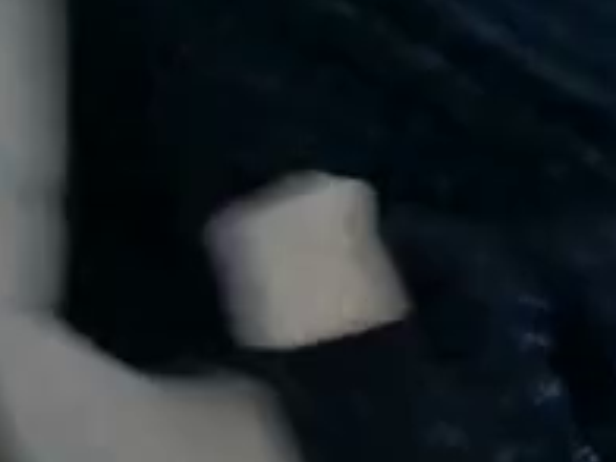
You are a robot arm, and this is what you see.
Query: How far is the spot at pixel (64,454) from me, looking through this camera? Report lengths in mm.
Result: 506 mm
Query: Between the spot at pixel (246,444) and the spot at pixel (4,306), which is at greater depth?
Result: the spot at pixel (4,306)
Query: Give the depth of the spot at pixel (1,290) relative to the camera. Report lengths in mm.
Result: 565 mm
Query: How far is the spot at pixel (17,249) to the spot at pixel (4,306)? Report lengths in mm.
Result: 30 mm
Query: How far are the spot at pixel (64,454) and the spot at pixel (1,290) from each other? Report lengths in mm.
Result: 101 mm
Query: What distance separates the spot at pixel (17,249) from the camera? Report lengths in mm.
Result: 570 mm
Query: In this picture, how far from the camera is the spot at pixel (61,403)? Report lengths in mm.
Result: 520 mm
